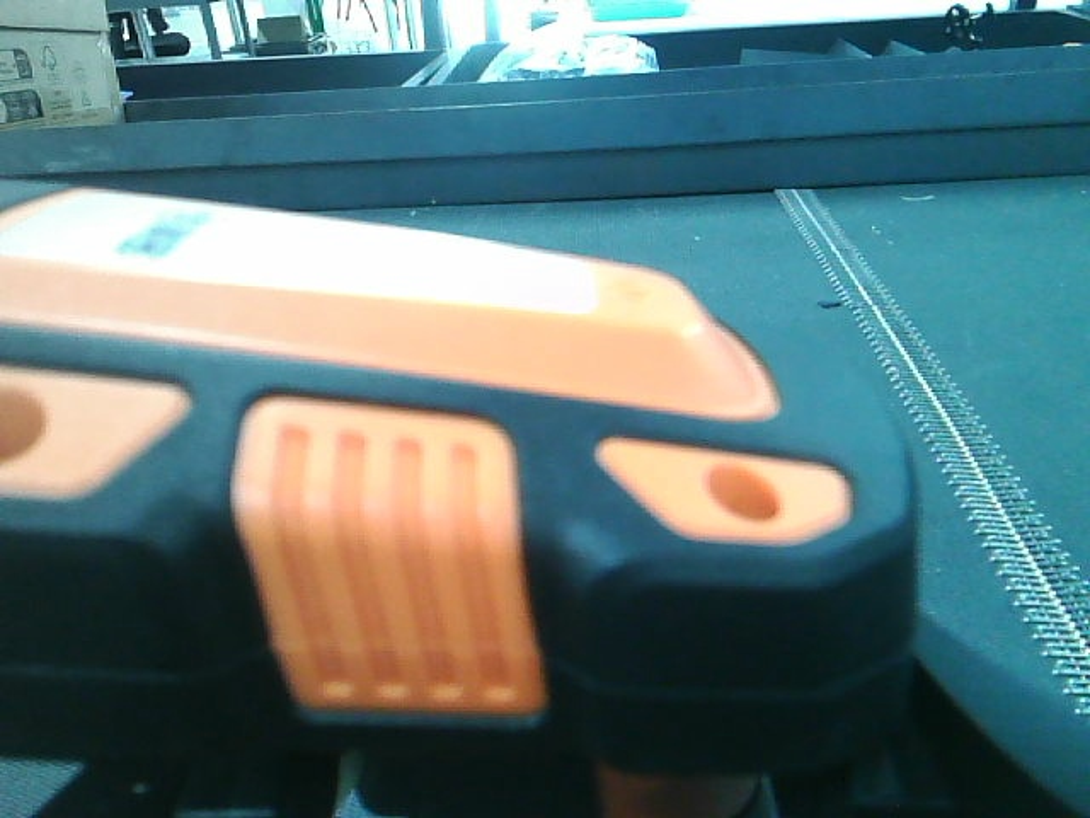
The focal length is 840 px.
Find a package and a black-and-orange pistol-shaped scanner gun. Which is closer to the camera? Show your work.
Package: at (58, 75), depth ~ 90.5 cm
Black-and-orange pistol-shaped scanner gun: at (349, 484), depth ~ 6.3 cm
Compare the depths: 6.3 < 90.5
Closer to the camera: black-and-orange pistol-shaped scanner gun
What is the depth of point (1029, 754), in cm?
6.9
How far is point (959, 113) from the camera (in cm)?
66.0
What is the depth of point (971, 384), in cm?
41.9
